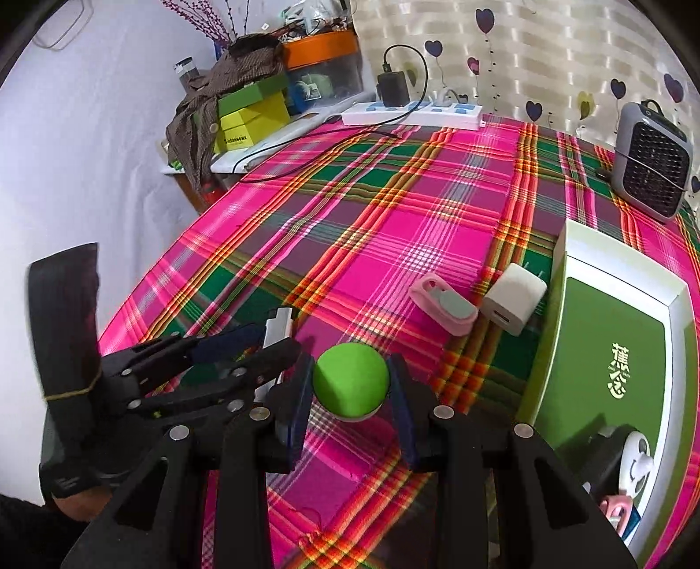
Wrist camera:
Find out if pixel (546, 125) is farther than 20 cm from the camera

yes

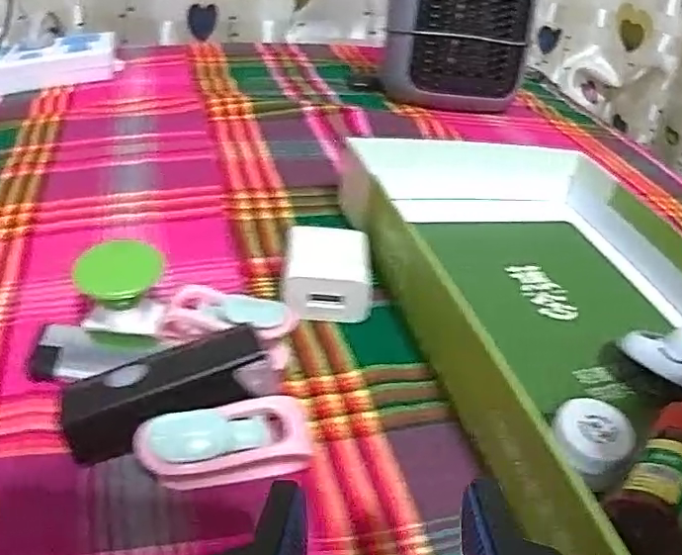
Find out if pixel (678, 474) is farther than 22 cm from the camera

no

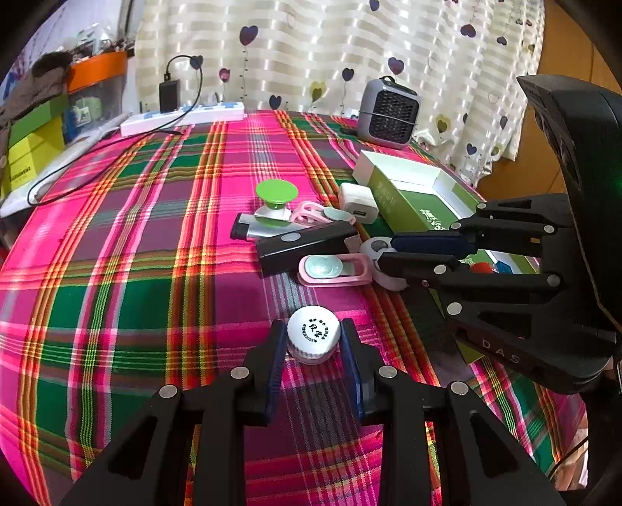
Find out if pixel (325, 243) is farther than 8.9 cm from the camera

yes

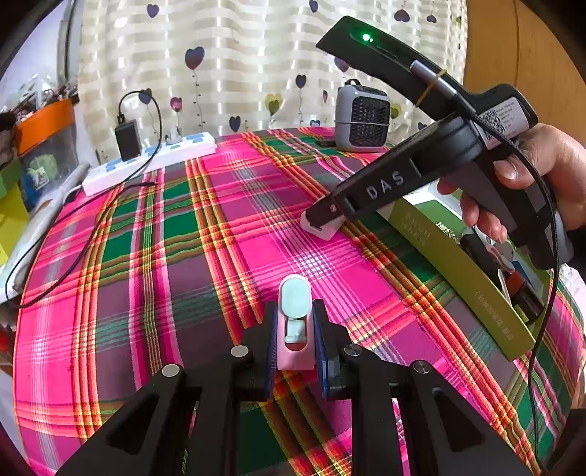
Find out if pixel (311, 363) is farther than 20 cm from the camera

no

